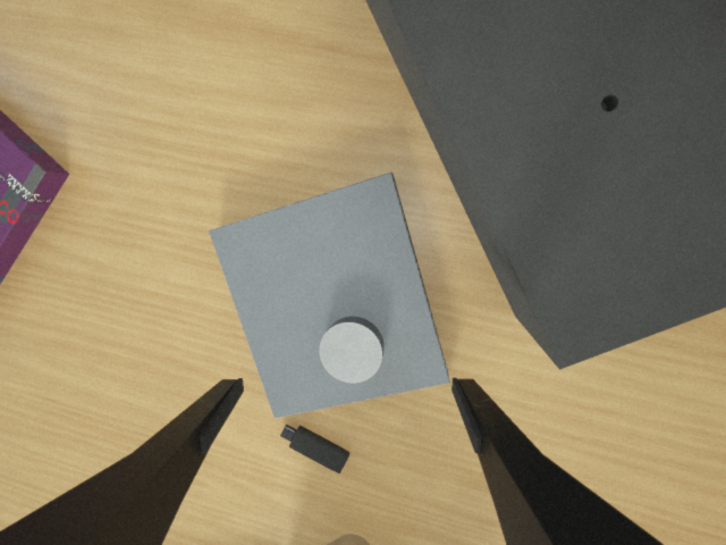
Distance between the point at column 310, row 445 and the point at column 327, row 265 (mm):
102
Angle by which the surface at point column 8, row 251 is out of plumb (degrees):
0
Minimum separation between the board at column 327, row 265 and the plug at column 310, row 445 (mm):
9
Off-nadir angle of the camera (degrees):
13
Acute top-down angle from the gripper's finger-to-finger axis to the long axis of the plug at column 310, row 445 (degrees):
26
